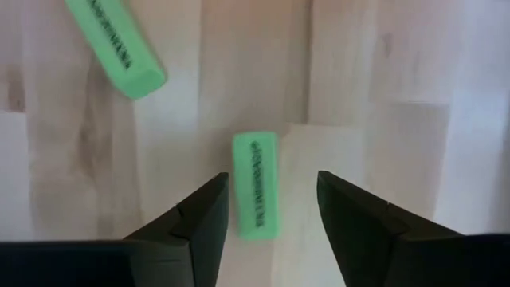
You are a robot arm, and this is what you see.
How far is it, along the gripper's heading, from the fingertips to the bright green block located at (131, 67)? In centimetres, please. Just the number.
3.1
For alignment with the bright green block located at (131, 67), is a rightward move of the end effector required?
no
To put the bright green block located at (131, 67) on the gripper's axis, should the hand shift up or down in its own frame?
up
